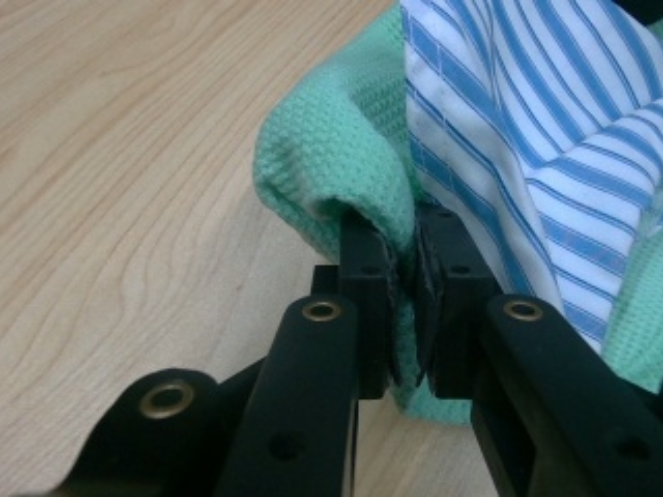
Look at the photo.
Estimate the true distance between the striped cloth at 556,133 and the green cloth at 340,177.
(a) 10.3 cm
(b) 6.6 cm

(b)

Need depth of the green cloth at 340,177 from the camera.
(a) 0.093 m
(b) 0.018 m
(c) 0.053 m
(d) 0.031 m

(a)

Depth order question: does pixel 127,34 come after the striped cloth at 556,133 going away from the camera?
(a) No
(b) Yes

(b)

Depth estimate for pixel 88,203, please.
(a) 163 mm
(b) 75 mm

(a)

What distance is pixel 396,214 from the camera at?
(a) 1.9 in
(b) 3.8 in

(b)

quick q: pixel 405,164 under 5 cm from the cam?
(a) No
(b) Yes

(a)

